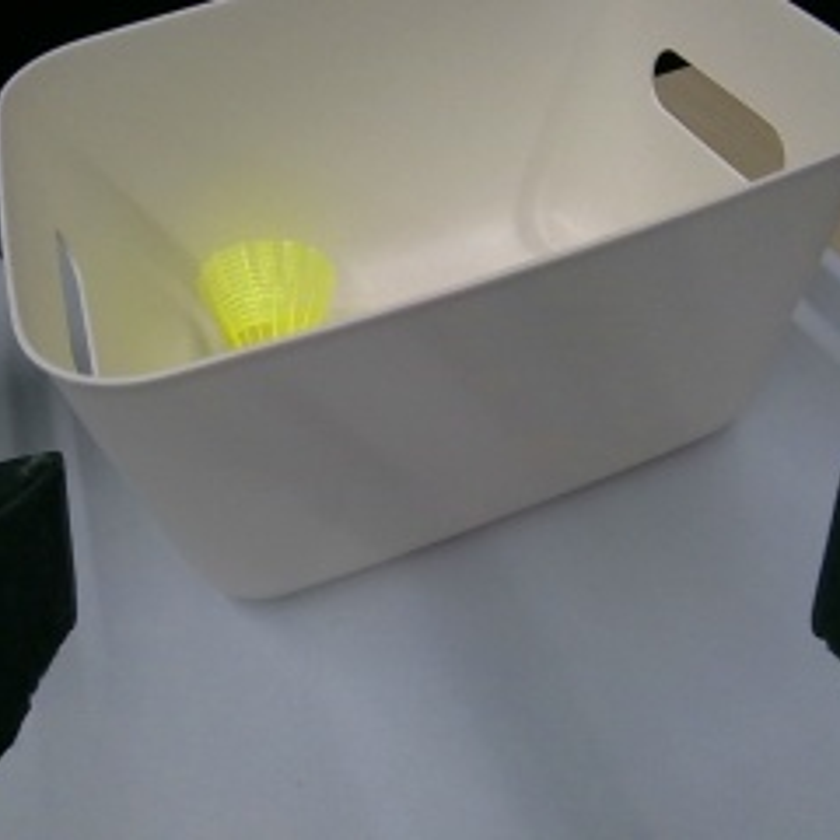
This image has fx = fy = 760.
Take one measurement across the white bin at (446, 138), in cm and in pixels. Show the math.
Real size ≈ 24.1 cm
Opposite edges: (12, 299), (796, 299)
Apparent size = 796 − 12 = 784 px
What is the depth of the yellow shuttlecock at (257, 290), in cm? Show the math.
Real size ≈ 6.0 cm
Opposite edges: (208, 303), (334, 272)
Apparent size = √((334 − 208)² + (303 − 272)²) = 130 px
Distance from the camera = focal length × real size ÷ apparent size = 760 × 6.0 ÷ 130 = 35.1 cm
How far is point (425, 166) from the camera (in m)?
0.369
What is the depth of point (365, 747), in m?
0.263
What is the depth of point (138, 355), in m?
0.316
